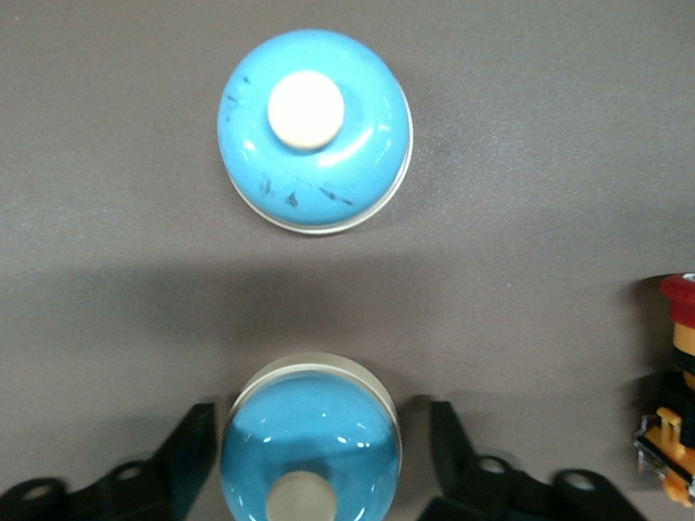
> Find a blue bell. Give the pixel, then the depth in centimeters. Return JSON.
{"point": [310, 468], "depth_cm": 12}
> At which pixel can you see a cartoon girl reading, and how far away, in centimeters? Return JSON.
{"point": null, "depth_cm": null}
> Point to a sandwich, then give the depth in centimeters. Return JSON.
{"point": null, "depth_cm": null}
